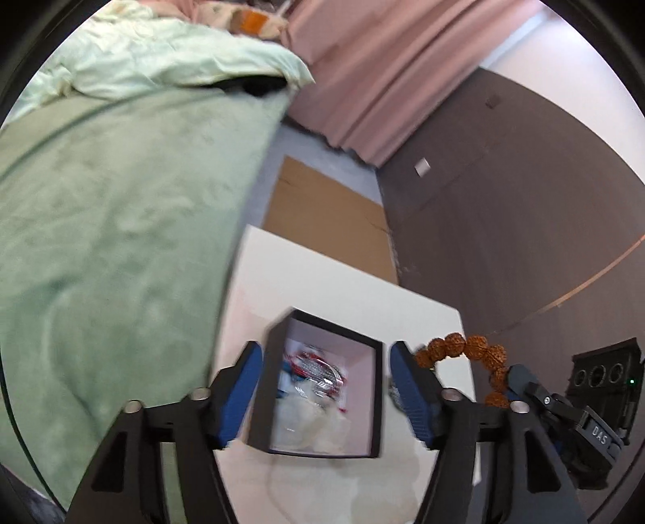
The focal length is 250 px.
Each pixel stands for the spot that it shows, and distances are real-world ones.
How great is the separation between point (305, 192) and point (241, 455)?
111.4 centimetres

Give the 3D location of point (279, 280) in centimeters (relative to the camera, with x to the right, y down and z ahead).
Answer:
(-5.0, 0.0, 27.4)

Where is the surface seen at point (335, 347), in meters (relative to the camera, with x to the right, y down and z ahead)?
(0.011, 0.069, 0.249)

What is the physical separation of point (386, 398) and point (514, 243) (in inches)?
30.12

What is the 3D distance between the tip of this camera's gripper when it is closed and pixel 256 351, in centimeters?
4.0

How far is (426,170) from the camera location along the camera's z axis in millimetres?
1198

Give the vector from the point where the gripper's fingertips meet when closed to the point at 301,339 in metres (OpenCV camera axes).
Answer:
(-0.022, 0.023, 0.109)

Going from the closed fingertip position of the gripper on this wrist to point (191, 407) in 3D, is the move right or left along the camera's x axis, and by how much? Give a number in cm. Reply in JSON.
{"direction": "left", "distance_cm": 4.4}

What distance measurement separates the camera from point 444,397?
2.92 inches

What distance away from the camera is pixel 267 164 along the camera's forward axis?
42.74 inches

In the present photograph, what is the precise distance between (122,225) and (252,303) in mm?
169

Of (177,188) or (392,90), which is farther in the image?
(392,90)

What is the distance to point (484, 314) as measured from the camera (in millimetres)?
722

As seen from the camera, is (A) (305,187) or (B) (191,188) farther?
(A) (305,187)

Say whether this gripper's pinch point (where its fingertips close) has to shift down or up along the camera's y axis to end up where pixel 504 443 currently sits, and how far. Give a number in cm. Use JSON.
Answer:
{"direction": "down", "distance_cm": 1.7}

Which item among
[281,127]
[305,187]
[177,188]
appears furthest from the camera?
[281,127]

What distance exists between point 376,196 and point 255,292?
144.8cm

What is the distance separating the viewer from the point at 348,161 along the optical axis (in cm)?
155.5

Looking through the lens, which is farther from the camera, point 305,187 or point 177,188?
point 305,187

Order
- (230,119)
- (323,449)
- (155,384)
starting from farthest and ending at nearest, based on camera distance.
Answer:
1. (230,119)
2. (323,449)
3. (155,384)

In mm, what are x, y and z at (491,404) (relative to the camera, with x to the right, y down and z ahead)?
(114, 85, 126)

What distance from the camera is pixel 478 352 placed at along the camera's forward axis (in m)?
0.142

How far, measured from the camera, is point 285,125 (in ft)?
4.529

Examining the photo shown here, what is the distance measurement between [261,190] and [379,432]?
99.6 cm

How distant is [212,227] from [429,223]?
106.0cm

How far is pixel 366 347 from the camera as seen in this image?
0.241 m

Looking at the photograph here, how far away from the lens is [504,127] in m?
0.758
